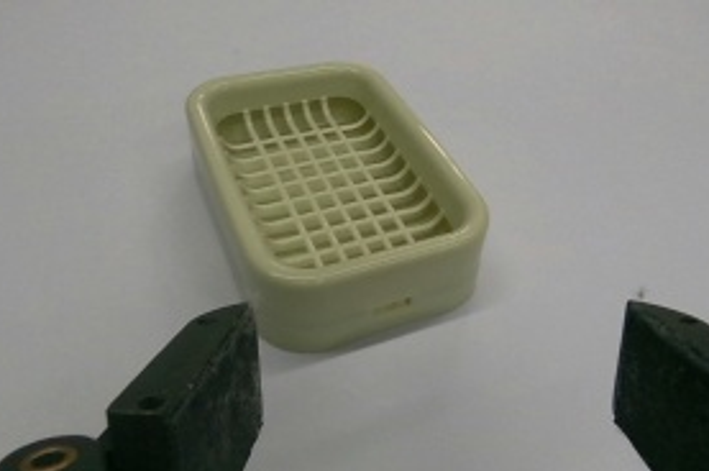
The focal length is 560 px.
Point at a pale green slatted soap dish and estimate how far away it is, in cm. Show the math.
Position in the image: (349, 208)
Opposite edges: (224, 230), (445, 157)
Size in pixels = √((445 − 224)² + (230 − 157)²) = 233 px
True size ≈ 8.5 cm
Depth = focal length × true size ÷ size in pixels = 560 × 8.5 ÷ 233 = 20.4 cm
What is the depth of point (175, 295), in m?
0.197
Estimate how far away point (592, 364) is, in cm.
19.3
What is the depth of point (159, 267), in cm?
20.4
